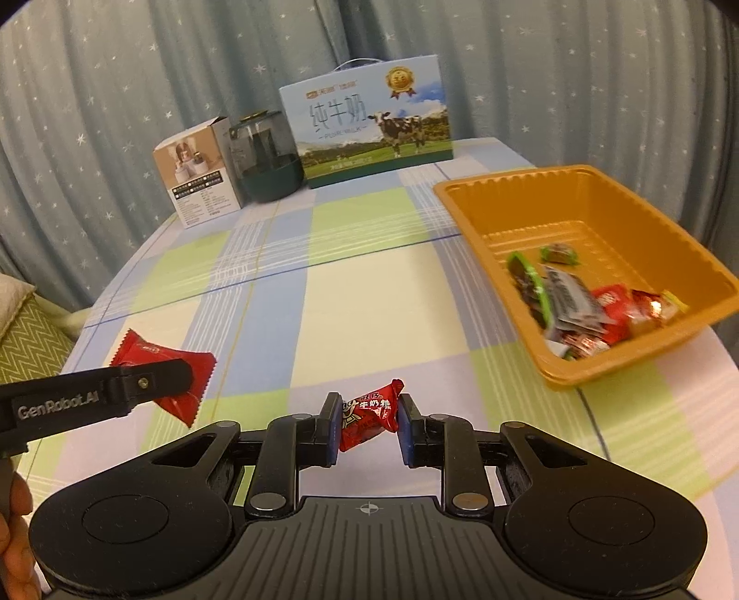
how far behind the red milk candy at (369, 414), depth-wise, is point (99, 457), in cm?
11.6 cm
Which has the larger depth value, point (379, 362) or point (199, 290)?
point (199, 290)
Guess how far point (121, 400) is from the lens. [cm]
10.1 cm
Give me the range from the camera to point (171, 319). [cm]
39.3 cm
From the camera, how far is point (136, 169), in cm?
72.7 cm
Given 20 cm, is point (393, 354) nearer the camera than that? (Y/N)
N
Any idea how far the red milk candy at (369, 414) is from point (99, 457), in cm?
31.2 cm
